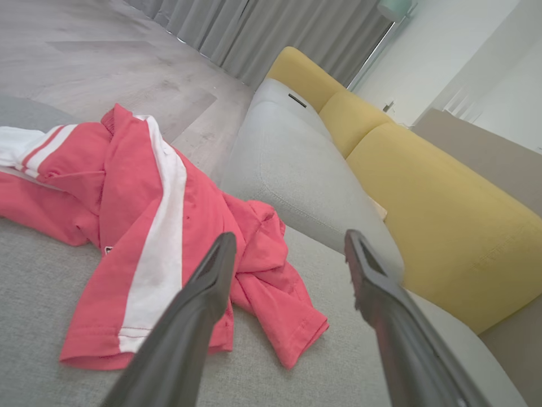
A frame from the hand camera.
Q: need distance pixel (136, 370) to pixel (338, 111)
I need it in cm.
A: roughly 243.1 centimeters
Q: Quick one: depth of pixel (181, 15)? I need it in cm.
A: roughly 315.4 centimeters
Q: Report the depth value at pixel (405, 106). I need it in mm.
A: roughly 2018 millimeters
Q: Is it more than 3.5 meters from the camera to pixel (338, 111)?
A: nope
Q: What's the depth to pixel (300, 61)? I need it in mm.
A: roughly 2626 millimeters
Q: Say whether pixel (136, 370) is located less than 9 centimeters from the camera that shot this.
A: yep
